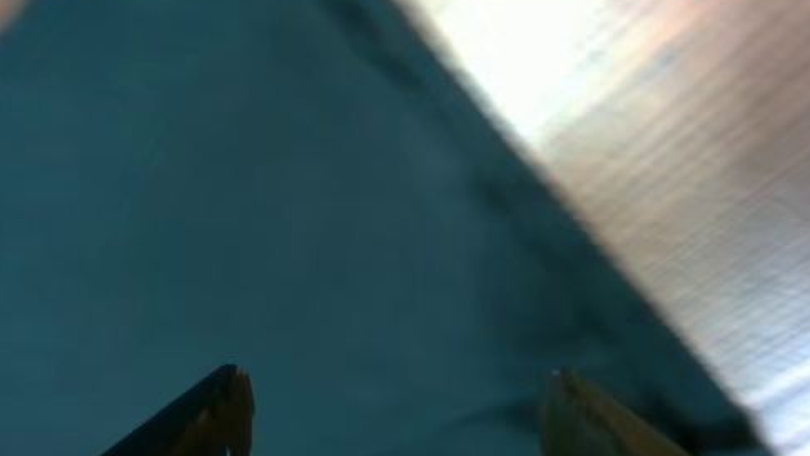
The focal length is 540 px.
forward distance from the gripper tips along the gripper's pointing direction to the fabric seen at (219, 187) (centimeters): 13.3
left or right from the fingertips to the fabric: left
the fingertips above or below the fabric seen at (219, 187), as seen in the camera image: below
